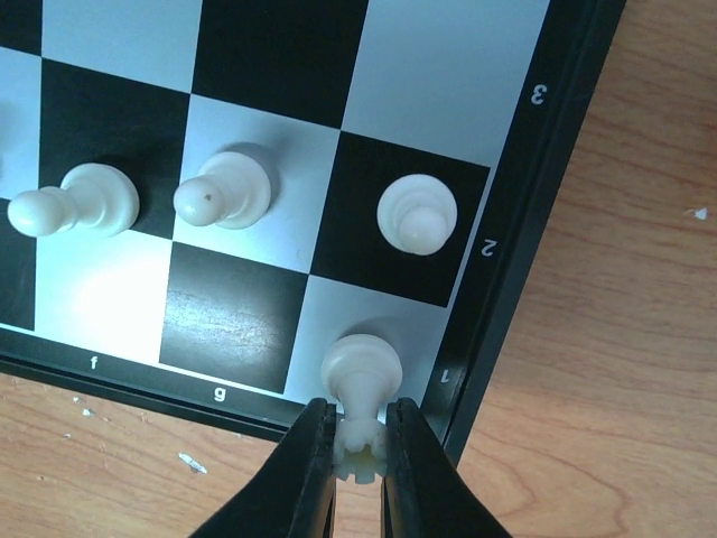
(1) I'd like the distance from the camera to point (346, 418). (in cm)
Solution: ~9 cm
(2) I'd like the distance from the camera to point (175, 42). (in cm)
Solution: ~9 cm
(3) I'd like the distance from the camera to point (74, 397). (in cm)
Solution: ~13 cm
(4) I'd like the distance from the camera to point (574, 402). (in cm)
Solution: ~12 cm
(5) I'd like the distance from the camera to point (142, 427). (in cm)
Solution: ~13 cm
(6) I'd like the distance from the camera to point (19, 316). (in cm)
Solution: ~11 cm
